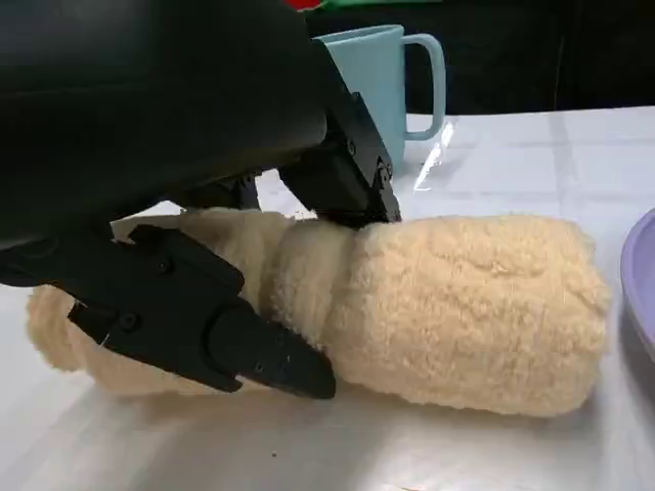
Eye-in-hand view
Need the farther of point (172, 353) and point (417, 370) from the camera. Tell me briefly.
Looking at point (172, 353) and point (417, 370), the one further back is point (417, 370).
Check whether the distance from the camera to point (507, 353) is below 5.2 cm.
no
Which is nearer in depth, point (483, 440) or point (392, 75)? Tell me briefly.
Checking point (483, 440) against point (392, 75), the one with less depth is point (483, 440).
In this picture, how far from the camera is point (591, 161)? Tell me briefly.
The depth of point (591, 161) is 26.7 cm.
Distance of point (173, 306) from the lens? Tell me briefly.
The depth of point (173, 306) is 8.3 cm.
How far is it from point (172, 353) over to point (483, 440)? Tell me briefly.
Point (172, 353) and point (483, 440) sit about 9.4 cm from each other.
